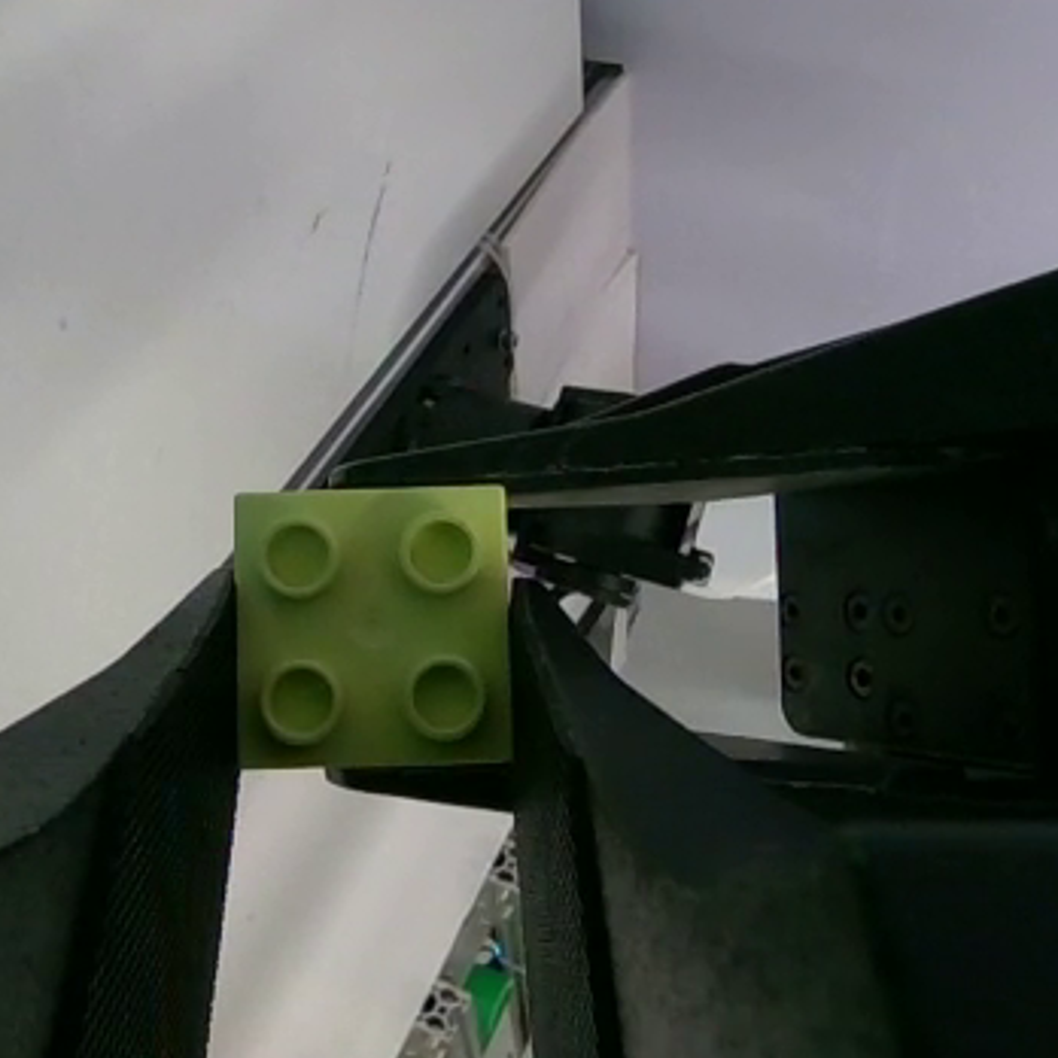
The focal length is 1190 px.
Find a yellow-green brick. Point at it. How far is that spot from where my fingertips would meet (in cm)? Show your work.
Where the fingertips would meet: pixel (377, 590), depth ≈ 14.9 cm
Yellow-green brick: pixel (372, 591), depth ≈ 13.6 cm
Forward = object depth - fingertip depth = 13.6 - 14.9 = -1.3 cm
Right of the fingertips ≈ 0.0 cm
Down from the fingertips ≈ -0.1 cm
Total distance = sqrt(forward^2 + right^2 + down^2) = sqrt((-1.3)^2 + 0.0^2 + (-0.1)^2) = 1.3 cm
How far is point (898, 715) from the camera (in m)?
0.17
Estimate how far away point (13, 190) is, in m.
0.32
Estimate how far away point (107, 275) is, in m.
0.36
